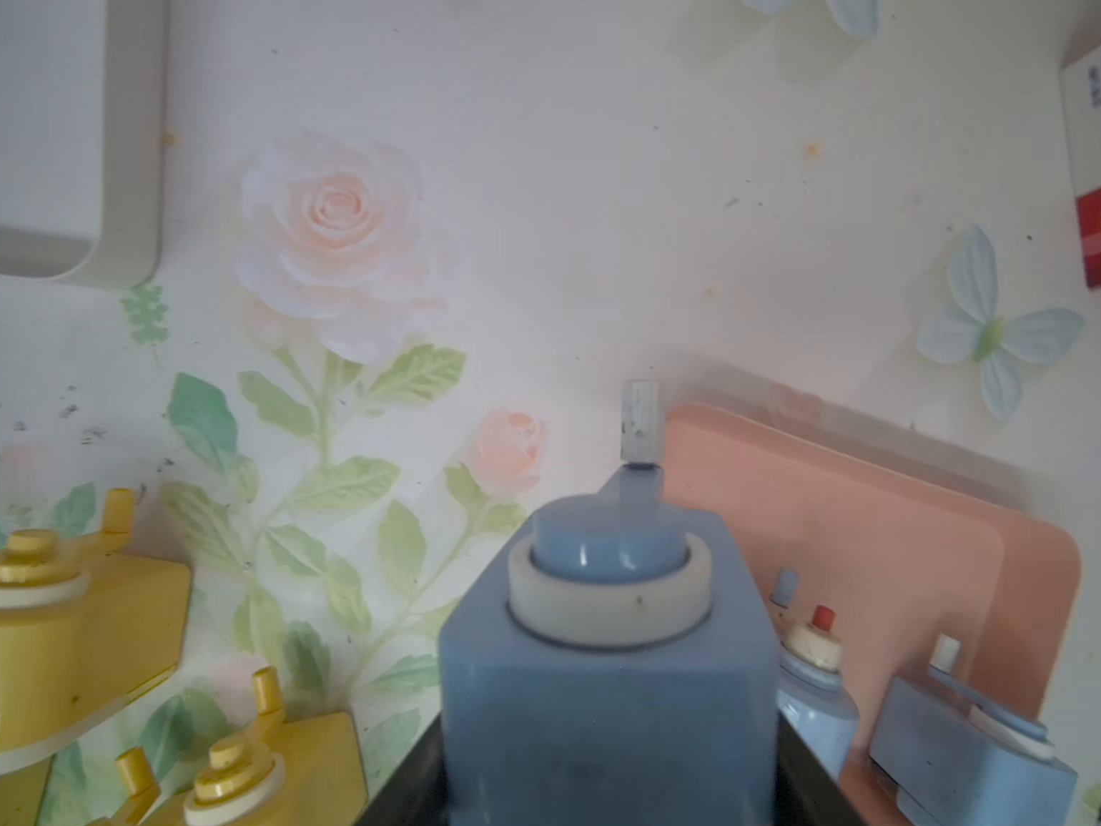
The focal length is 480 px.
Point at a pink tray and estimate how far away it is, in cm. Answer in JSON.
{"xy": [922, 561], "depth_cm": 31.1}
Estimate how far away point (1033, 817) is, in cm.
23.9
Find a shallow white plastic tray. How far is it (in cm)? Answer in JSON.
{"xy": [45, 73], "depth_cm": 24.1}
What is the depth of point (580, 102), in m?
0.272
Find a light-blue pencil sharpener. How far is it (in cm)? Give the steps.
Position in the image: (984, 788)
Edge pixels: (915, 825), (1022, 718)
Apparent size = sqrt((1022 - 915)^2 + (825 - 718)^2) = 151 px
True size ≈ 7.9 cm
Depth = focal length * true size / apparent size = 480 * 7.9 / 151 = 25.1 cm
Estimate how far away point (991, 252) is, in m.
0.306
